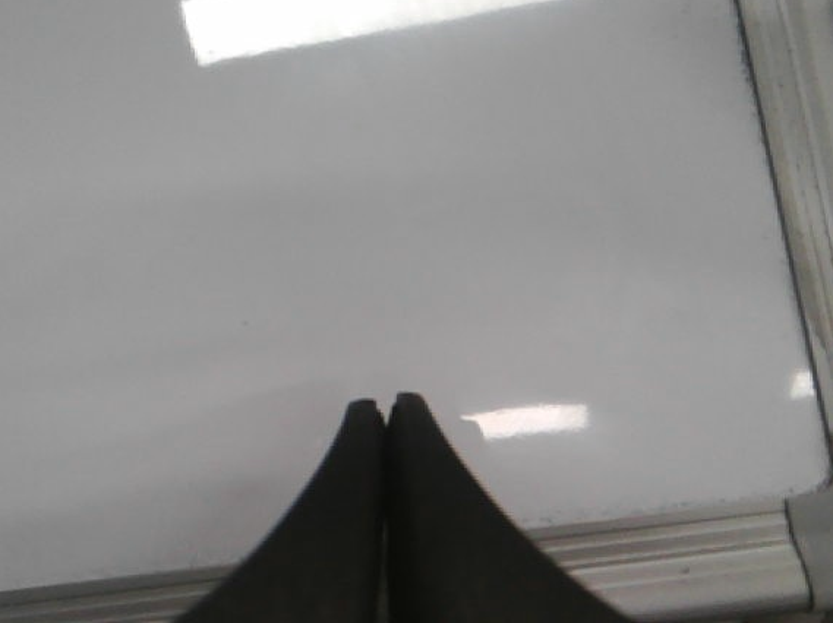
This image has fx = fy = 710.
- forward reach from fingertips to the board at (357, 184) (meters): 0.062
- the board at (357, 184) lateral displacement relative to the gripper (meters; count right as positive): -0.007
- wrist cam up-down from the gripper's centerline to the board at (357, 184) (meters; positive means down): -0.029
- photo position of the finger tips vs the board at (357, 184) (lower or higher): lower
